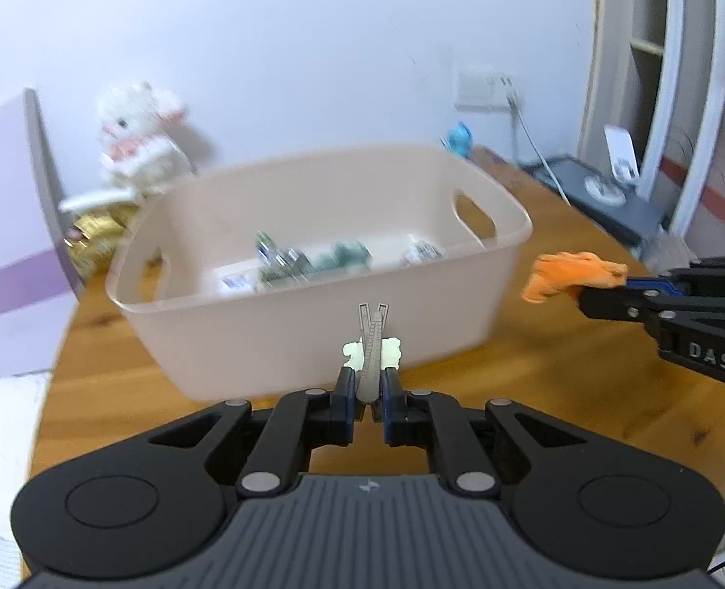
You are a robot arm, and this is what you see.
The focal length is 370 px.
Q1. distance from camera to the point at [621, 296]? Reply in plain English.
A1. Its depth is about 15 cm.

Q2. quick check: the grey metal clip located at [373, 355] or the basket located at [505, 222] closer to cam? Reply in plain English.
A2. The grey metal clip is closer to the camera.

Q3. how far apart the grey metal clip located at [373, 355] and the basket located at [505, 222]
Reply in plain English.
A3. The distance is about 18 cm.

Q4. How far does the point at [593, 170] sit from the point at [641, 181]? Reply in plain English.
A4. About 13 cm, straight-line.

Q5. What distance is the point at [193, 93] from the camera at? Reply in plain English.
A5. Estimated at 50 cm.

Q6. distance from camera to the point at [593, 170]? Reply in plain English.
A6. Depth: 72 cm.

Q7. How far are the point at [184, 532] and the point at [272, 237] from each other? Reply in plain English.
A7. Just about 37 cm.

Q8. The point at [193, 93] from the point at [391, 134], distance? Reply in plain English.
A8. About 38 cm.

